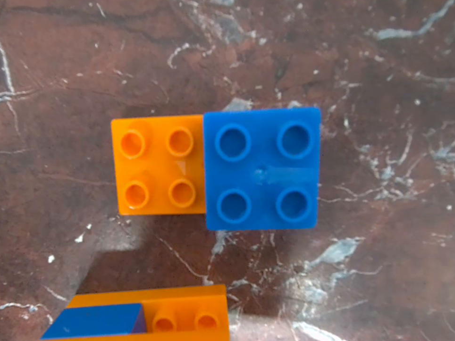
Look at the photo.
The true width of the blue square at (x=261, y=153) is 1.2 inches.
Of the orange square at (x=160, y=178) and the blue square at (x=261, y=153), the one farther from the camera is the orange square.
